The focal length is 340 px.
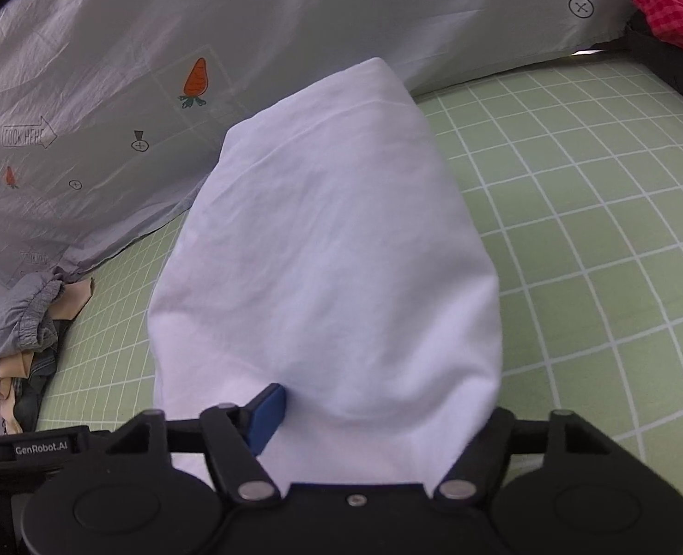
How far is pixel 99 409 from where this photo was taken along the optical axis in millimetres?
312

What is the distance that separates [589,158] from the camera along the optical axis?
0.202 metres

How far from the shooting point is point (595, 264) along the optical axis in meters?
0.159

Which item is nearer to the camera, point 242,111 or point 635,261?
point 635,261

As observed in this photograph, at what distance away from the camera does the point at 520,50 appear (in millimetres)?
282

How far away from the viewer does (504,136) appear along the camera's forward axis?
258mm

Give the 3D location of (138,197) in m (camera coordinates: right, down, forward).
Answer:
(-0.345, -0.143, 0.501)

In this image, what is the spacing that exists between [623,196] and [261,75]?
1.218 ft

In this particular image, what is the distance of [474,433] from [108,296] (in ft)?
1.940

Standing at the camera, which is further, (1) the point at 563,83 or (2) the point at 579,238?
(1) the point at 563,83

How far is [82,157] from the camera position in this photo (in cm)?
40.4

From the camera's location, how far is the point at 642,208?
0.521 ft

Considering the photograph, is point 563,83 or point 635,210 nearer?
point 635,210

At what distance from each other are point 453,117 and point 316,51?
164 millimetres

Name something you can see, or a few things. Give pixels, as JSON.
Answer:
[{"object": "white garment", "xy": [325, 245]}]

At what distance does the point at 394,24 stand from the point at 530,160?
0.667ft

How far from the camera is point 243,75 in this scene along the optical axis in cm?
33.5

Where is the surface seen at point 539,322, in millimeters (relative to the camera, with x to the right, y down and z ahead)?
(104, 22, 159)
